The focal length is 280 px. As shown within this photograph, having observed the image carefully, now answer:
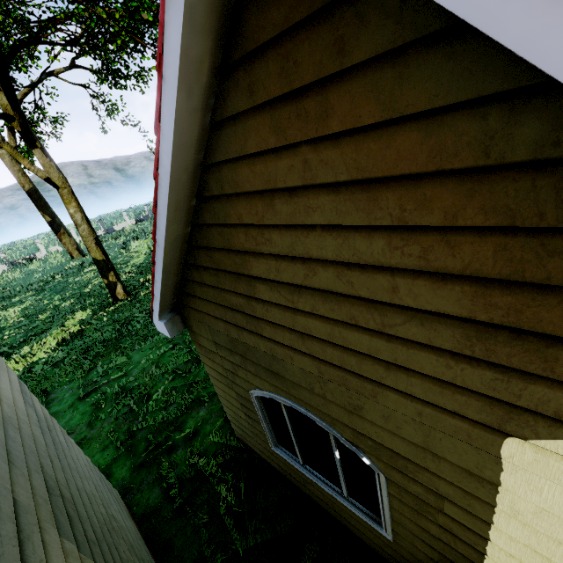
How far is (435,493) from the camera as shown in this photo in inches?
92.0

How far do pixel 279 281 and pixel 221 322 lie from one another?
152 centimetres

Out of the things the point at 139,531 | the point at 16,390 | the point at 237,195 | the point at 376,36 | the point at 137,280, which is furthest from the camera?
the point at 137,280

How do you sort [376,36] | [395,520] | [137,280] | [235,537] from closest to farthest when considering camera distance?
[376,36] < [395,520] < [235,537] < [137,280]

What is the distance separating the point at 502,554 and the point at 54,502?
3.53 metres

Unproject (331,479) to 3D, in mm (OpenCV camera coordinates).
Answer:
(665, 2654, 3766)

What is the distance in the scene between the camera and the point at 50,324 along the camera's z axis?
14195 mm

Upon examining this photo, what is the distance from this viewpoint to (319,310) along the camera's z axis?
2.21 meters

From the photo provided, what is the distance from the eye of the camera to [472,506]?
6.88 ft

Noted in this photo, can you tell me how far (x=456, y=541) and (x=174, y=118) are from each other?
404 centimetres

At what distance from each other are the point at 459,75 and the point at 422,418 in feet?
6.70

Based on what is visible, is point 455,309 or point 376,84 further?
point 455,309

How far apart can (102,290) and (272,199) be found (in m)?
18.6

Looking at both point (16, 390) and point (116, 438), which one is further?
point (116, 438)

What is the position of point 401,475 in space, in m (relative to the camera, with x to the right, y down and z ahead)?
(1.08, 1.74, 2.53)

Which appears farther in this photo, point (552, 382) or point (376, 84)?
point (552, 382)

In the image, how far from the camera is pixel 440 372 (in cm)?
174

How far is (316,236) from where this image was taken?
189cm

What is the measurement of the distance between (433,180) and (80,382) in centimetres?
1127

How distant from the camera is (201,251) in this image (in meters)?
3.07

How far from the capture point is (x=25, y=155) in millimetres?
14438

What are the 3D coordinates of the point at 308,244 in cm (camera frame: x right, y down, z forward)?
(19, -26, 197)

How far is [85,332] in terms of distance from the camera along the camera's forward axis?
12109 mm
